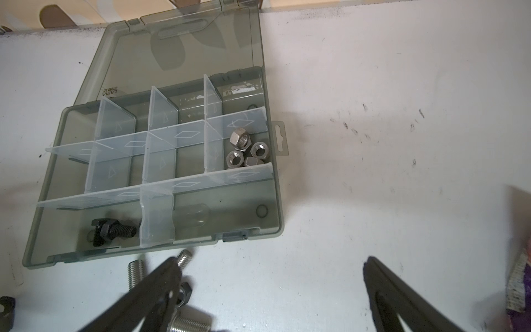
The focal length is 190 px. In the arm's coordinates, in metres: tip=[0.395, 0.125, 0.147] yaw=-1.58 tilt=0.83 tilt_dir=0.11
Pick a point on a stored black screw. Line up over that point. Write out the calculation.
Stored black screw: pixel (109, 228)
Going straight down, the gripper lands at: (283, 253)
Error right in the image ≈ -0.225 m
Error up in the image ≈ 0.025 m
Image right, in the arm's axes = (cos(yaw), sin(yaw)) = (cos(-1.58), sin(-1.58)) = (-0.009, -1.000)
Image up, in the arm's axes = (-sin(yaw), cos(yaw)) = (1.000, -0.009)
Move = error right · image right + error up · image up = -0.225 · (-0.009, -1.000) + 0.025 · (1.000, -0.009) = (0.027, 0.225) m
Target = tip + move = (0.395, 0.125) + (0.027, 0.225) = (0.422, 0.350) m
Distance to move = √(0.027² + 0.225²) = 0.227 m
Lined up before moving (within 0.02 m)? 0.227 ≥ 0.02, so no
